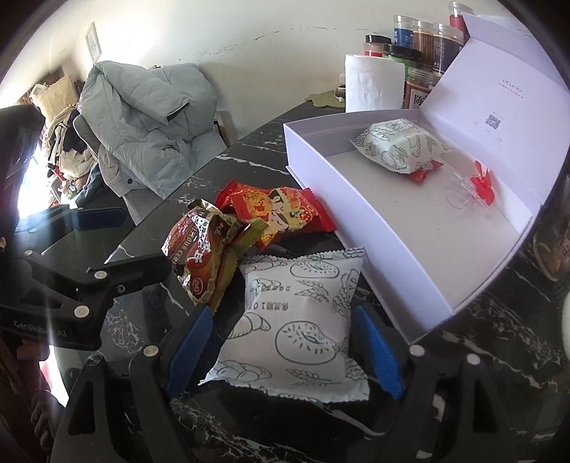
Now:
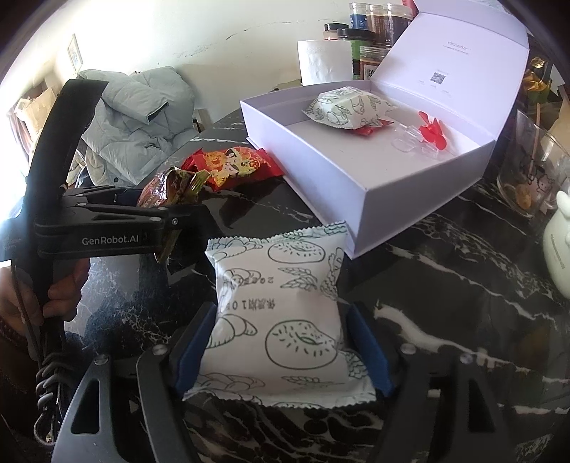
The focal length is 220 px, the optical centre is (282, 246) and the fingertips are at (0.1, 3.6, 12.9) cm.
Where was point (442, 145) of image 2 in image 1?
[490, 199]
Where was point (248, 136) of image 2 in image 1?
[288, 165]
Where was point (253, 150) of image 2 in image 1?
[300, 193]
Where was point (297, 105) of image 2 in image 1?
[344, 133]
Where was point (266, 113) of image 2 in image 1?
[311, 143]
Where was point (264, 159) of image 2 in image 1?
[315, 208]
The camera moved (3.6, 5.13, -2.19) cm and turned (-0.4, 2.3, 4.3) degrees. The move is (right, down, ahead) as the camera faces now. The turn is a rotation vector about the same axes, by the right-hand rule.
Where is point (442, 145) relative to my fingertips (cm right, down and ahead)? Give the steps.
In image 1: (490, 199)
Lens distortion: too large to triangulate
Estimated depth: about 19.6 cm
Right of the camera: about 19.8 cm
Down from the camera: about -12.5 cm
Offset = (right, down, depth) - fingertips = (19.8, -12.5, 19.6) - (0.1, 3.6, 12.9) = (19.7, -16.1, 6.7) cm
Is that point where the fingertips would close? no
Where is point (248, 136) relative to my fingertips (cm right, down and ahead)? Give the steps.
In image 1: (288, 165)
Lens distortion: too large to triangulate
Estimated depth: about 26.6 cm
Right of the camera: about -4.6 cm
Down from the camera: about -14.7 cm
Offset = (right, down, depth) - fingertips = (-4.6, -14.7, 26.6) - (0.1, 3.6, 12.9) = (-4.7, -18.3, 13.7) cm
Is that point where the fingertips would close? no
